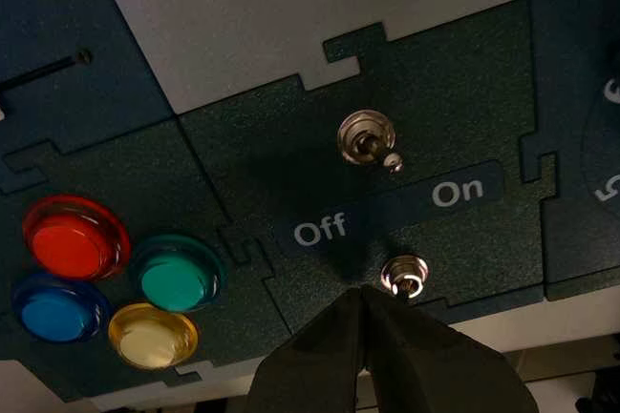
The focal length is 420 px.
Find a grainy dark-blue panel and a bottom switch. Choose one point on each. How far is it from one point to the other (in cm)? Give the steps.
Grainy dark-blue panel: pixel (312, 133), depth ≈ 12.1 cm
Bottom switch: pixel (404, 276), depth ≈ 14.4 cm
Offset in the image plane ≈ 5.4 cm
Depth offset = 14.4 - 12.1 = 2.3 cm
Straight-line distance = √(offset in the image plane² + depth offset²) = √(5.4² + 2.3²) = 5.9 cm
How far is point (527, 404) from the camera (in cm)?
7.0
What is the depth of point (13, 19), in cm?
10.2
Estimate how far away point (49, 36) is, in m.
0.10
